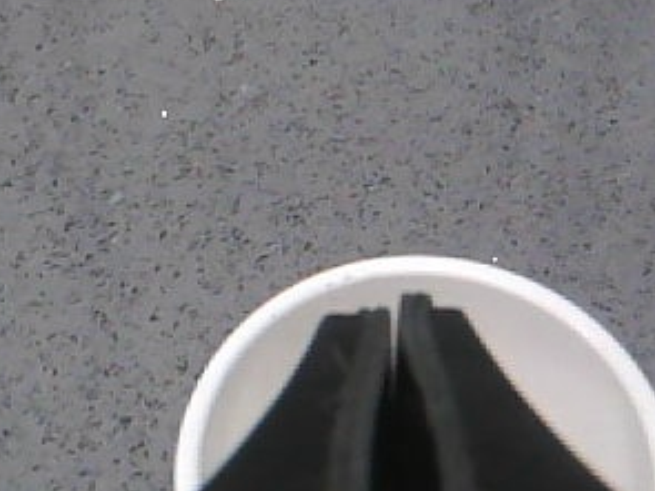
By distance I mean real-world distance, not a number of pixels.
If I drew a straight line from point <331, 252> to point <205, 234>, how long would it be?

42 millimetres

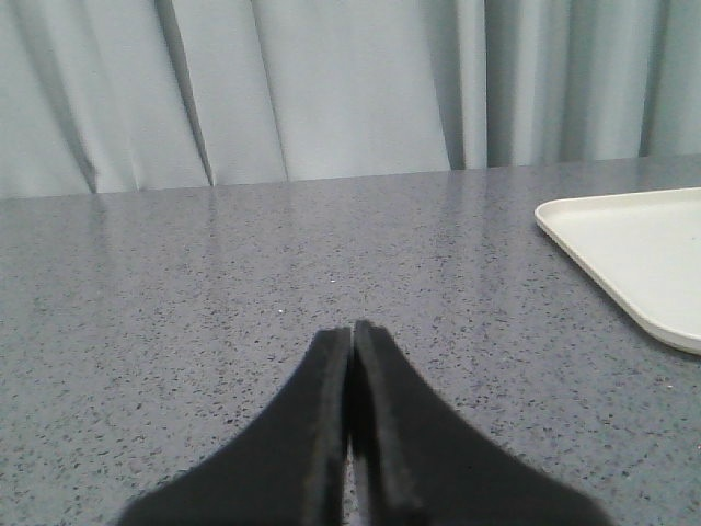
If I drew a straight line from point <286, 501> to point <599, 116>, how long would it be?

644 millimetres

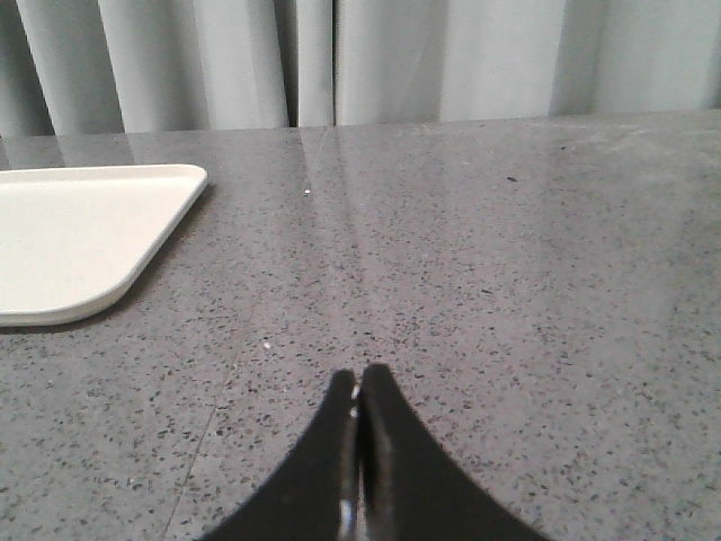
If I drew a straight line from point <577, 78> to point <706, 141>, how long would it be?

153 millimetres

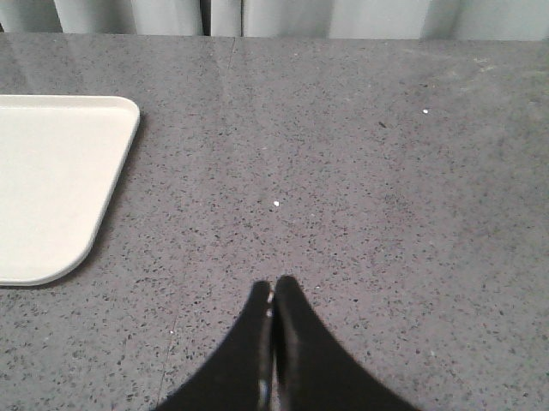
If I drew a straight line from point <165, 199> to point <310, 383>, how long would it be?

300 millimetres

